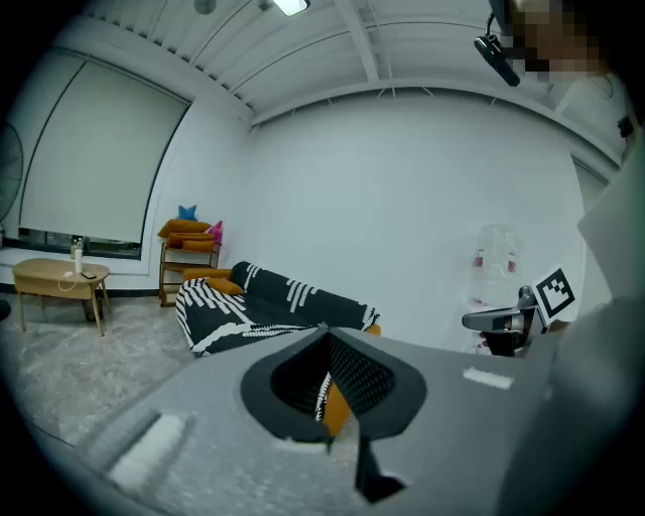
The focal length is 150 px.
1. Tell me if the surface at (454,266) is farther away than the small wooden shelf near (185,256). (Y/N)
N.
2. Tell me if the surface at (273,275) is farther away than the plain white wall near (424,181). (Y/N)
Y.
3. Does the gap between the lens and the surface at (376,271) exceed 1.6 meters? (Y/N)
N.
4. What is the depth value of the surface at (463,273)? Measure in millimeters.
About 808 millimeters.
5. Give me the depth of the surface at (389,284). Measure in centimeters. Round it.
About 103 centimeters.
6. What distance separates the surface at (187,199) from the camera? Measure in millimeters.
About 1389 millimeters.
